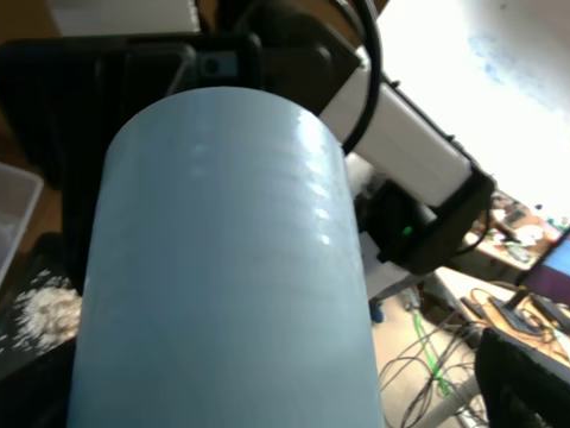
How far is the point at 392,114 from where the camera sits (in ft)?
0.991

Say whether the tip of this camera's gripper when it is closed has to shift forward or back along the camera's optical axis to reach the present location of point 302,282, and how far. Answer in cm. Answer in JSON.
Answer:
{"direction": "back", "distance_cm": 2.1}

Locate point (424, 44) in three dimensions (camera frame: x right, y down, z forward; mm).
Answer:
(870, -1055, 2378)

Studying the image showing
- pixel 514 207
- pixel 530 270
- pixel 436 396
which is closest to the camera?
pixel 530 270

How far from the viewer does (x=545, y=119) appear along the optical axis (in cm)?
271.7

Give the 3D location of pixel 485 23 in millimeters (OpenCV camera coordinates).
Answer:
(1238, -1180, 2346)

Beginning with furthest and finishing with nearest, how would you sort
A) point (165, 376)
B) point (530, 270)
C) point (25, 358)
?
point (530, 270)
point (25, 358)
point (165, 376)

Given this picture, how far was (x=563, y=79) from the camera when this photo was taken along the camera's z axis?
8.435 ft

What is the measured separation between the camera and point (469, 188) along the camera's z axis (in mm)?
361

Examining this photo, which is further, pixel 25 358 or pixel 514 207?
pixel 514 207

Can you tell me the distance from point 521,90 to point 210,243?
3122mm

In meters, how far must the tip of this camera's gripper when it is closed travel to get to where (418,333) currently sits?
2.485

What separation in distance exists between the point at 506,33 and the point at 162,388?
2964 mm

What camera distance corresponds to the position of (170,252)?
7.3cm

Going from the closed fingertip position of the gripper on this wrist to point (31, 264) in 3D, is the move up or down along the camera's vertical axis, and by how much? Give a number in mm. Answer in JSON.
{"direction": "down", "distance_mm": 44}

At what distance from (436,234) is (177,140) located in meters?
0.340

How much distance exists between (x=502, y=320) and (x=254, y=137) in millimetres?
1631

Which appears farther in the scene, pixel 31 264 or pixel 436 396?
pixel 436 396

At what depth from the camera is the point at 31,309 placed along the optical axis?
0.540 metres

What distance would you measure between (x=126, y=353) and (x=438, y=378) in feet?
5.932

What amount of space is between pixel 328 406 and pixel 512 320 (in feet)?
5.584

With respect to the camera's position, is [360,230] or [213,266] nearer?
[213,266]

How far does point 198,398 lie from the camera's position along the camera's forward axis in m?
0.061

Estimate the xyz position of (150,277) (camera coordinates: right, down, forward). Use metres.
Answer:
(-0.025, 0.012, 0.072)

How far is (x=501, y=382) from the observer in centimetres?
8.4

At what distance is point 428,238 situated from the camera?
1.237 feet

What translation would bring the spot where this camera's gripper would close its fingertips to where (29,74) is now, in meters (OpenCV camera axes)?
(-0.089, -0.082, 0.038)
